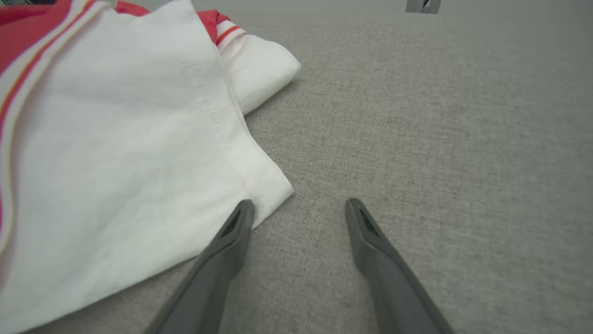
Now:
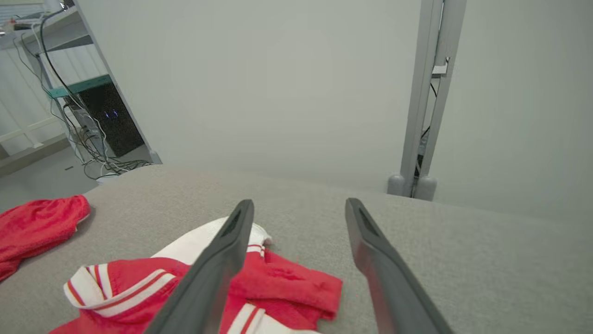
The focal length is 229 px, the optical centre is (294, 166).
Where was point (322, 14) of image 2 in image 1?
out of view
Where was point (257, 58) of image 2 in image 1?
out of view
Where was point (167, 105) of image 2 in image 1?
out of view
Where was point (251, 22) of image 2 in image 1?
out of view
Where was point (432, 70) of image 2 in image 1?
out of view
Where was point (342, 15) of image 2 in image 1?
out of view
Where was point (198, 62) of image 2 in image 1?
out of view
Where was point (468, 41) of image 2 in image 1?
out of view
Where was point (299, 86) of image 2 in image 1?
out of view
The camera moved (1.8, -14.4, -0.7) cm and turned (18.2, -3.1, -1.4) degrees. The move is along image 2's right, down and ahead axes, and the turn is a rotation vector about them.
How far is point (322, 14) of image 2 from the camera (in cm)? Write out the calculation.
In image 1: out of view, so can't triangulate
Depth ≈ 43.3 cm
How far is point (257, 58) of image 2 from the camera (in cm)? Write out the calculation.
In image 1: out of view, so can't triangulate
Depth ≈ 53.7 cm
